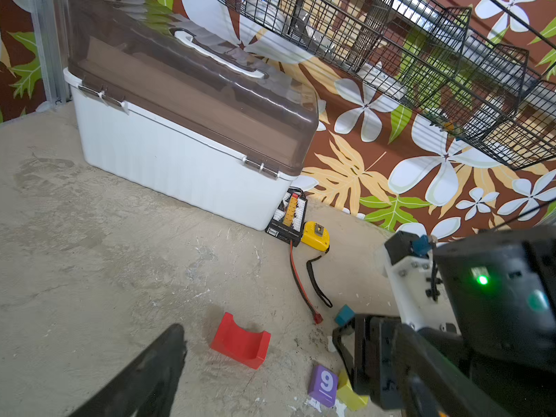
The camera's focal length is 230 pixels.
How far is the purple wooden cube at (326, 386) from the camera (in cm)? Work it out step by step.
Real size ≈ 3.5 cm
Edge pixels: (310, 382), (337, 389)
Size in the image = sqrt((337 - 310)^2 + (389 - 382)^2) = 28 px
Distance from the camera = focal length * real size / size in the image = 230 * 3.5 / 28 = 28.8 cm
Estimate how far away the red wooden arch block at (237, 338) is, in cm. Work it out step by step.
Real size ≈ 6.0 cm
Edge pixels: (217, 329), (266, 353)
Size in the image = sqrt((266 - 217)^2 + (353 - 329)^2) = 55 px
Distance from the camera = focal length * real size / size in the image = 230 * 6.0 / 55 = 25.1 cm
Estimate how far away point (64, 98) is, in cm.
48.9
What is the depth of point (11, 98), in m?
0.417
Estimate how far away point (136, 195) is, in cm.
37.5
